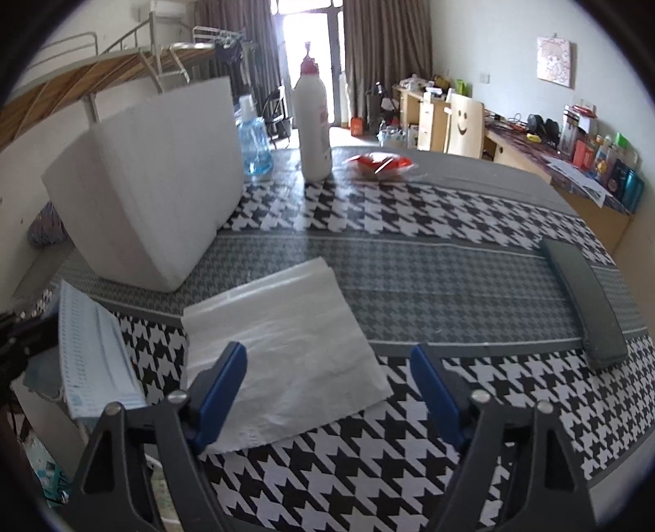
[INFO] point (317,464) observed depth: 10.7cm.
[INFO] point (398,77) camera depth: 250.1cm.
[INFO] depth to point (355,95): 277.5cm.
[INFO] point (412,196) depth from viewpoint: 28.3cm.
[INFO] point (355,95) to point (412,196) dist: 348.3cm.
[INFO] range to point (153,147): 13.4cm.
